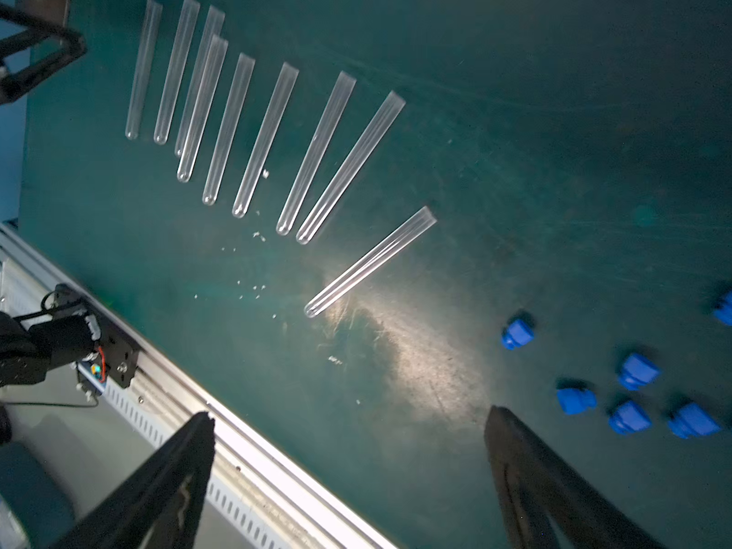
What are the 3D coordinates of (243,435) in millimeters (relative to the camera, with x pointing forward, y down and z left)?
(363, 176, 146)

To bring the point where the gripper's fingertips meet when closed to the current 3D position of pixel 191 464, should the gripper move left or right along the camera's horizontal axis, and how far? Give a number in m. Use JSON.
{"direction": "left", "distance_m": 0.042}

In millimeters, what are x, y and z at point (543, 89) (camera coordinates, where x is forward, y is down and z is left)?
(219, -122, -124)

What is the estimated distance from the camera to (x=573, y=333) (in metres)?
0.235

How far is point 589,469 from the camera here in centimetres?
24.6

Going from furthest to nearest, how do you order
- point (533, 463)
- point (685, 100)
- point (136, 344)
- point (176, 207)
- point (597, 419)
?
1. point (136, 344)
2. point (176, 207)
3. point (597, 419)
4. point (685, 100)
5. point (533, 463)

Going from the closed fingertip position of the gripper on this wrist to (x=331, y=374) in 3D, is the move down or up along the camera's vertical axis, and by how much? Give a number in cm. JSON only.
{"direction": "down", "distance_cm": 4.7}

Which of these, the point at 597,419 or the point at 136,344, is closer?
the point at 597,419

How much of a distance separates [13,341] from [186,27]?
0.396 m

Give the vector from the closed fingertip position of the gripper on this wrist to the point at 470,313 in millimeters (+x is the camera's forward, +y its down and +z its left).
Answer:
(160, -17, -89)

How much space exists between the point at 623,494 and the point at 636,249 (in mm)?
162

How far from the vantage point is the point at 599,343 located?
0.759ft

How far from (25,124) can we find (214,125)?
428 mm

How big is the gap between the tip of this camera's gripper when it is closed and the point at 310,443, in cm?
26.8

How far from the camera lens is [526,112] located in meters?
0.225

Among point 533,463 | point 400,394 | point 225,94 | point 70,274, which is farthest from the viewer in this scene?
point 70,274

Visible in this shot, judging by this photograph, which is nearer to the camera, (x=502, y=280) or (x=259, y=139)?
(x=502, y=280)

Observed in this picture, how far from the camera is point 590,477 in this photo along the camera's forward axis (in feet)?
0.806

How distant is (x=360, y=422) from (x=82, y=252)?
1.567ft

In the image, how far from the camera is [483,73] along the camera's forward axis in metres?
0.230

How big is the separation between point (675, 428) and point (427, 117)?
261 millimetres

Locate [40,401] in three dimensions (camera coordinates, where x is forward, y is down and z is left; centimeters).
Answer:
(53.3, 21.7, 59.8)

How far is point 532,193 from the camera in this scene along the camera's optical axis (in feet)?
0.757

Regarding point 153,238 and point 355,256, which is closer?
point 355,256

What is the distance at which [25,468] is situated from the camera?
0.520 meters

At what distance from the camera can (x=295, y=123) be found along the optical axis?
11.28 inches

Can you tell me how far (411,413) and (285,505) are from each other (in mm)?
192
